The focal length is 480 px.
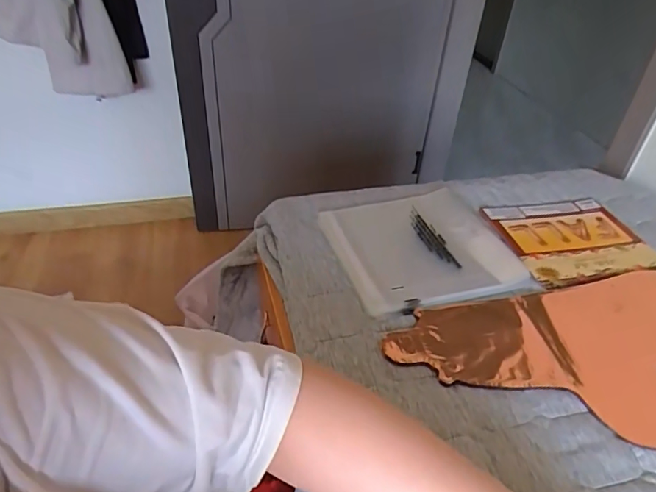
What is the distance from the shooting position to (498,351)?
0.492 m

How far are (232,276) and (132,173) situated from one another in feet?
3.196

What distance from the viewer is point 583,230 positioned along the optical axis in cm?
67.9

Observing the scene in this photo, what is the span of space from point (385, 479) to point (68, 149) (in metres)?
1.470

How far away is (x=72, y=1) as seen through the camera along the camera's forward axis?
3.689 feet

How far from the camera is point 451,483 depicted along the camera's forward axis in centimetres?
31.7

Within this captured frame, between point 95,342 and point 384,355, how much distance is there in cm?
28.6

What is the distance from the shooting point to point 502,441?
42.0 cm

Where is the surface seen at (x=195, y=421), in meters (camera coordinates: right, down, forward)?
(-0.082, 0.110, 0.299)

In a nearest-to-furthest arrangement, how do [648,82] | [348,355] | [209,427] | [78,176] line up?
[209,427] → [348,355] → [648,82] → [78,176]

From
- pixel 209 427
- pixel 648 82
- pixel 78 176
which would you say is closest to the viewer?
pixel 209 427

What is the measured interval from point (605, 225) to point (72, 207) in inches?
61.30

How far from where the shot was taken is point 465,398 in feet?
1.481

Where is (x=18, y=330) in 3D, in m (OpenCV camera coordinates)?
(-0.154, 0.042, 0.242)

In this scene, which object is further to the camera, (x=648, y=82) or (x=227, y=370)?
(x=648, y=82)

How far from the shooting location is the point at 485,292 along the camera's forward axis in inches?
21.94

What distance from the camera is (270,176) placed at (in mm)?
1564

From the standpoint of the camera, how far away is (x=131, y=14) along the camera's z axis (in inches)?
48.26

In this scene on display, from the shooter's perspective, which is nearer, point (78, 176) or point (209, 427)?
point (209, 427)

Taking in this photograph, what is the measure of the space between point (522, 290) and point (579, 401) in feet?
0.481

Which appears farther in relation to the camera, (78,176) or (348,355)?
(78,176)

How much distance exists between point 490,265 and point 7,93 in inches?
52.73

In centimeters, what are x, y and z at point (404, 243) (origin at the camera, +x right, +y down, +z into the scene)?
(9.8, -0.3, 61.3)
